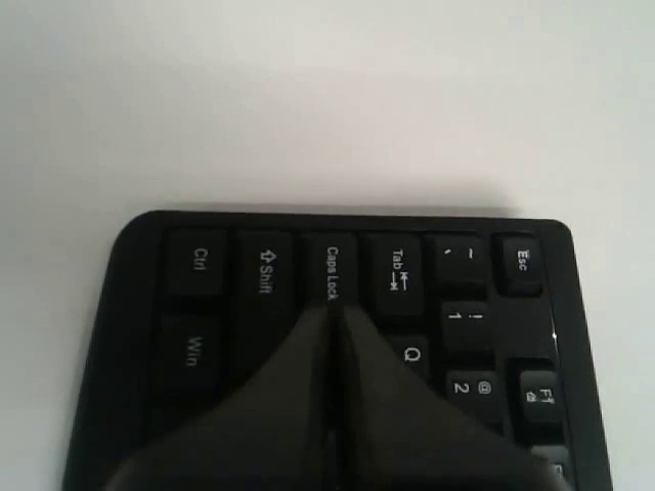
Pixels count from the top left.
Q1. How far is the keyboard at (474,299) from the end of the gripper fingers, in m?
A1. 0.050

